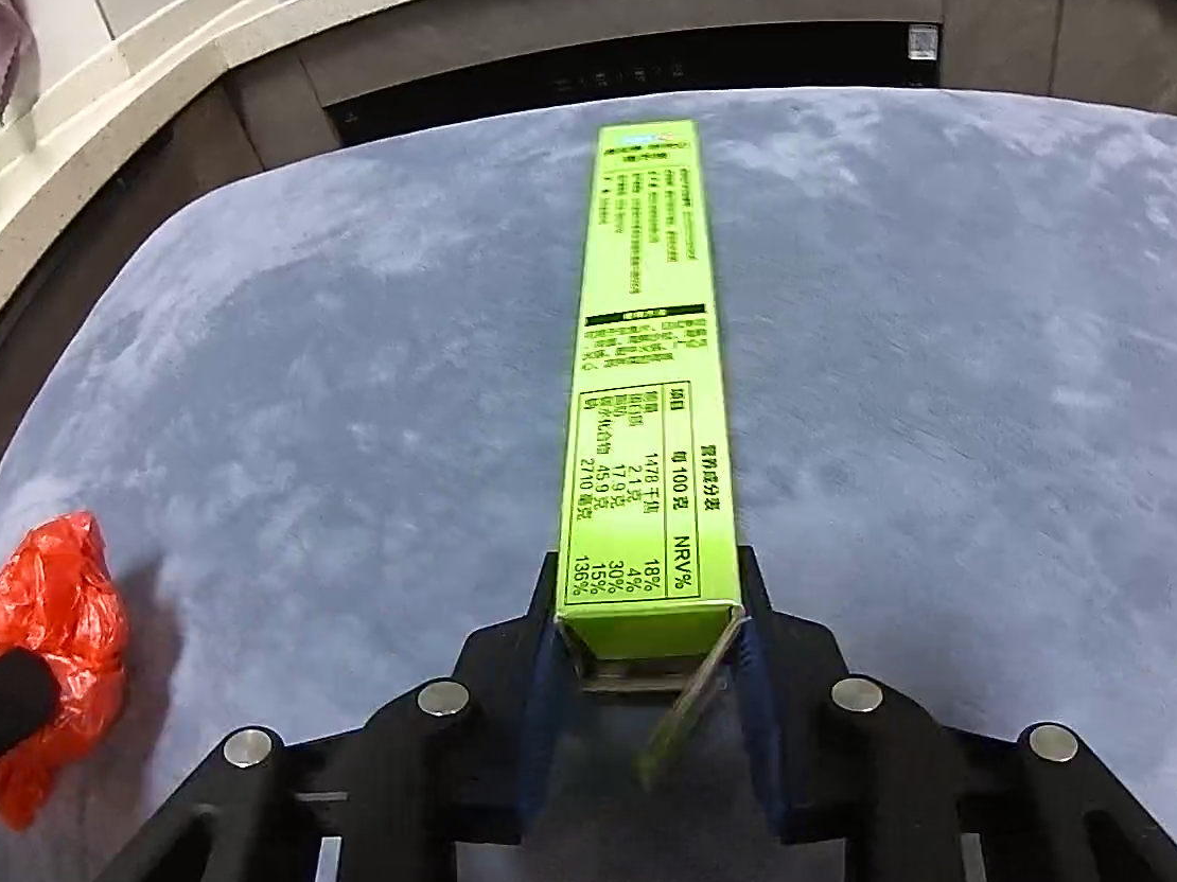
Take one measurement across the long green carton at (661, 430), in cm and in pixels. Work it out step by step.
Actual size ≈ 2.7 cm
Edge pixels: (567, 438), (729, 425)
Apparent size = √((729 - 567)² + (438 - 425)²) = 163 px
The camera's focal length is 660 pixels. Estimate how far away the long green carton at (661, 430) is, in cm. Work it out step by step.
Depth = focal length × actual size / apparent size = 660 × 2.7 / 163 = 10.9 cm
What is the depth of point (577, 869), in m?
0.099
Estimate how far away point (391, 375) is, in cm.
18.5
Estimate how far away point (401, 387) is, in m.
0.182
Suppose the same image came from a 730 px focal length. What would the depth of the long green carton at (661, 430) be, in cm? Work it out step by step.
Depth = focal length × actual size / apparent size = 730 × 2.7 / 163 = 12.1 cm
